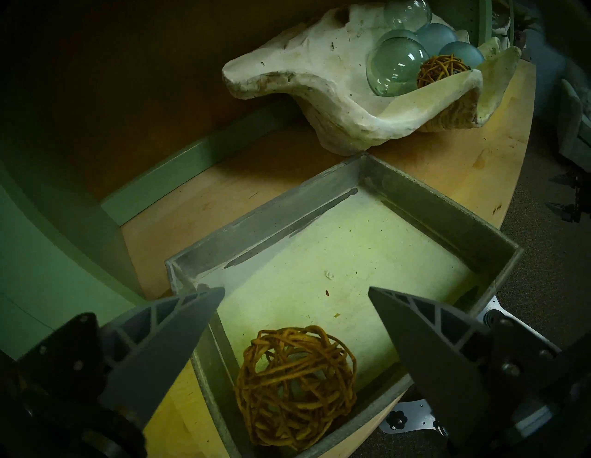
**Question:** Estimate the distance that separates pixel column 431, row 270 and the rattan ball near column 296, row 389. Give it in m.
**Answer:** Estimated: 0.18 m.

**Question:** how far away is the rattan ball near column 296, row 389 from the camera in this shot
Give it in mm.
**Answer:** The rattan ball near column 296, row 389 sits about 114 mm away.

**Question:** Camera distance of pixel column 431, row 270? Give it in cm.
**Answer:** About 21 cm.

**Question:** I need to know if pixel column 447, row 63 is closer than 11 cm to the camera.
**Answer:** nope

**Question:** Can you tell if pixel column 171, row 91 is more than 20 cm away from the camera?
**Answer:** yep

